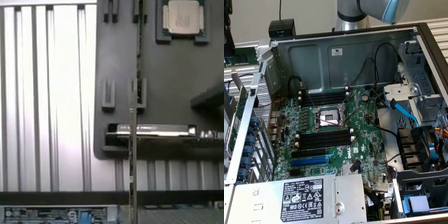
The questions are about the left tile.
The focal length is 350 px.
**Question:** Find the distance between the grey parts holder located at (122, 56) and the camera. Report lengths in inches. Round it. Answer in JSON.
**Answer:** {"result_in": 17}

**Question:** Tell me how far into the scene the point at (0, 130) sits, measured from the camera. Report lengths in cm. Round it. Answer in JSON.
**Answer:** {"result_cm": 42}

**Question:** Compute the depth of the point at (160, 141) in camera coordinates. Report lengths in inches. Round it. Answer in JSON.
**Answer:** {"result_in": 14}

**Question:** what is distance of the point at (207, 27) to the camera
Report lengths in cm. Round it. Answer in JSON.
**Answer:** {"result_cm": 43}

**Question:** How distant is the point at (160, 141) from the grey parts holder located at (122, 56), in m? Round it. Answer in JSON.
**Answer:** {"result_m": 0.12}

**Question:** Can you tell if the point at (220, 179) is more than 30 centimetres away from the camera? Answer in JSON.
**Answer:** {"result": true}

